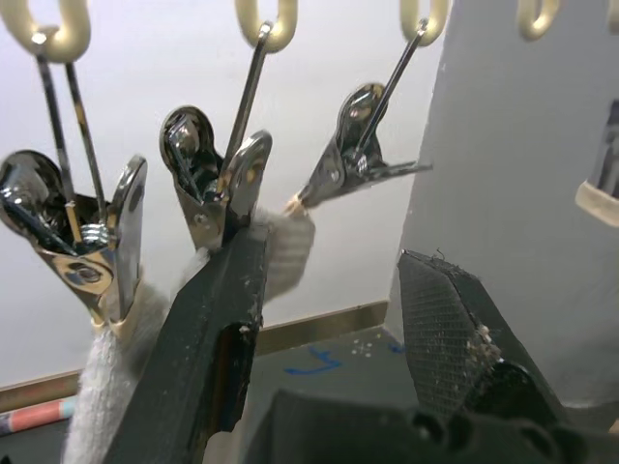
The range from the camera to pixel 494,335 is 2.6 inches.
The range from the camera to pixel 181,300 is 2.7 inches.
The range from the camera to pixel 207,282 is 2.9 inches.
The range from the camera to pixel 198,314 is 2.6 inches.
